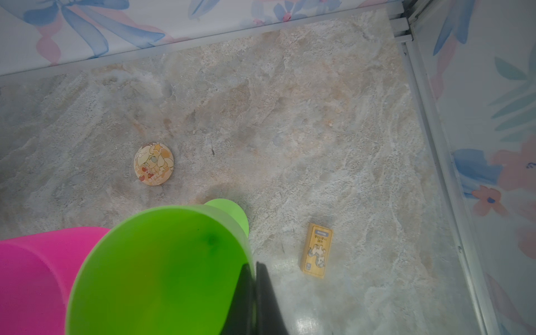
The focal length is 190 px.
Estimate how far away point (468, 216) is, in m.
0.306
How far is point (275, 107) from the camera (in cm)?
28.0
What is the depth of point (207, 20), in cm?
28.7
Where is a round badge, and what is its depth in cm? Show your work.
Location: (153, 159)
Edge pixels: (134, 169), (173, 159)
Size in the image = √((173 - 134)² + (169 - 159)²) = 40 px
Actual size ≈ 5.7 cm
Distance = focal length · actual size / size in the image = 190 · 5.7 / 40 = 27.1 cm
